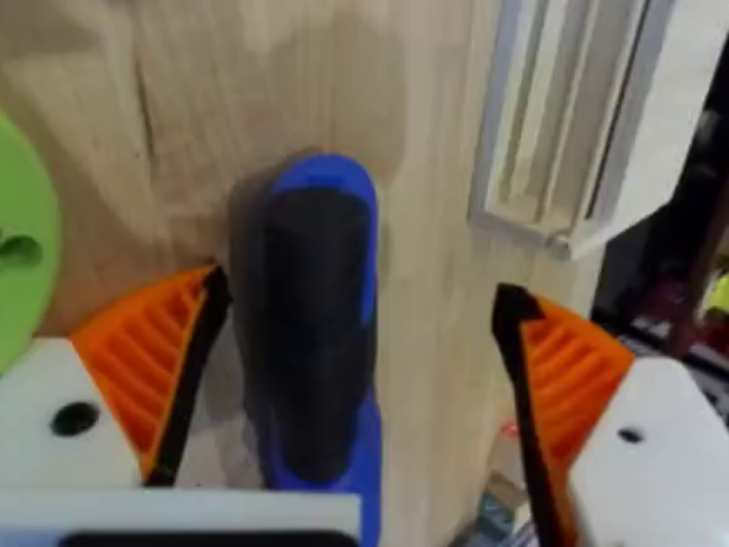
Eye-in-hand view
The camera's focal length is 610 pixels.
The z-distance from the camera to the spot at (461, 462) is 408mm.
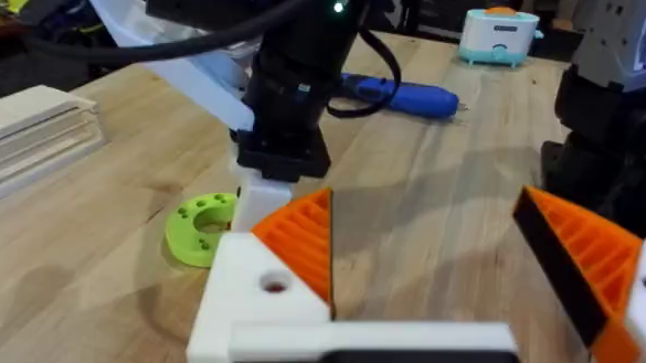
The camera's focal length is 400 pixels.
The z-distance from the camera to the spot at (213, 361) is 109mm.
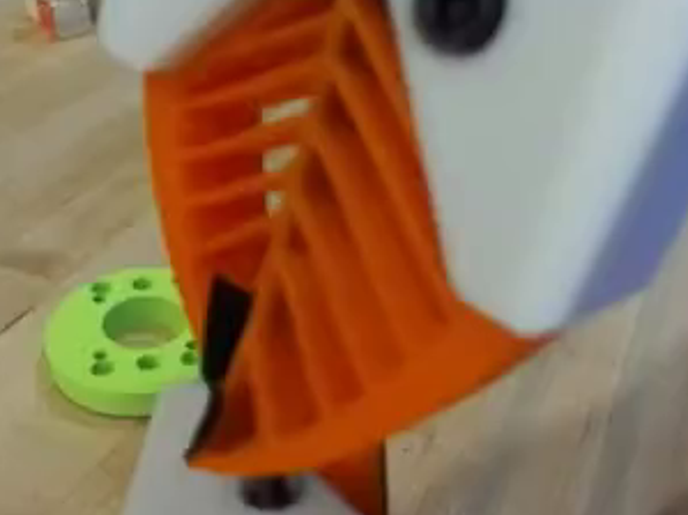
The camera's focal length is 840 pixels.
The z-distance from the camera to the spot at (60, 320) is 391mm.
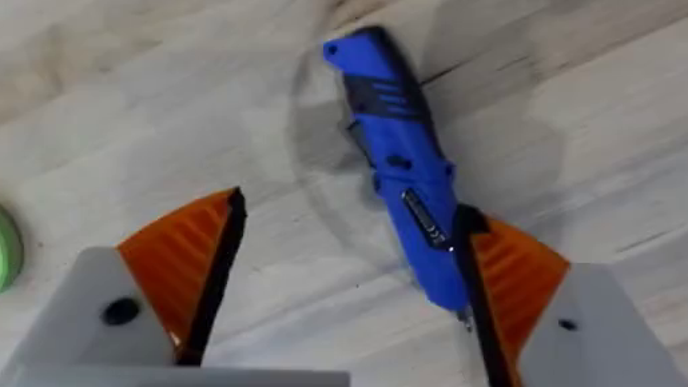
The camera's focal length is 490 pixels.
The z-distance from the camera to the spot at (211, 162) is 365mm.
